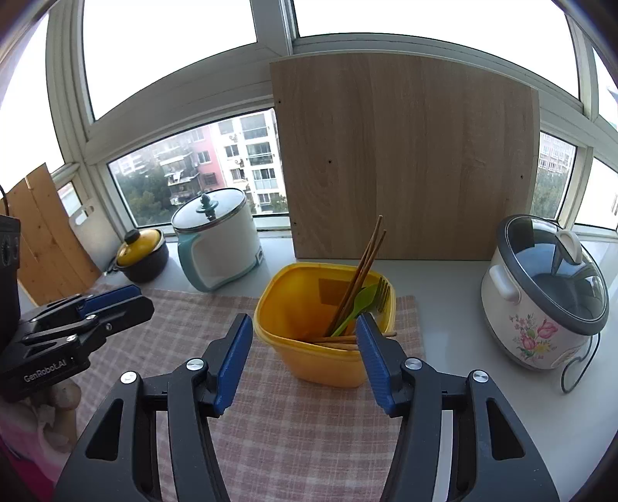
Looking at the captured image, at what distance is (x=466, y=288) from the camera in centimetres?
38.8

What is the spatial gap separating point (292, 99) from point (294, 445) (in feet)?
1.737

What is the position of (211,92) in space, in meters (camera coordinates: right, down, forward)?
(-0.188, -0.333, 0.370)

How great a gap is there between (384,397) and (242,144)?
578mm

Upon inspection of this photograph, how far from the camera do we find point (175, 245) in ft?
2.106

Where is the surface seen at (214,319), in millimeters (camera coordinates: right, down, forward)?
(-169, 119, 414)

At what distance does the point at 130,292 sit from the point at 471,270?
1.857 ft

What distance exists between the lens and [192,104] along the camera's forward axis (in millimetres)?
388

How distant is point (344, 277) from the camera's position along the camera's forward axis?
288mm

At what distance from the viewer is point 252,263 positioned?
499 mm

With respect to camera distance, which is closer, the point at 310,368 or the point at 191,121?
the point at 310,368

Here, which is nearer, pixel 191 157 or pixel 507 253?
pixel 507 253

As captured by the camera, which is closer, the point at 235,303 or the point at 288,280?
the point at 288,280

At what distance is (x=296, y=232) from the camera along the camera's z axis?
48.9 centimetres

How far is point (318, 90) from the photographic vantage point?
331 millimetres

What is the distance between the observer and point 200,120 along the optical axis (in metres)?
0.441

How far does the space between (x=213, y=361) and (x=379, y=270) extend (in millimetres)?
423

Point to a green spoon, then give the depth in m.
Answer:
[357, 301], 0.279 m

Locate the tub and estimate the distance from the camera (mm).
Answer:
(317, 355), 206 mm
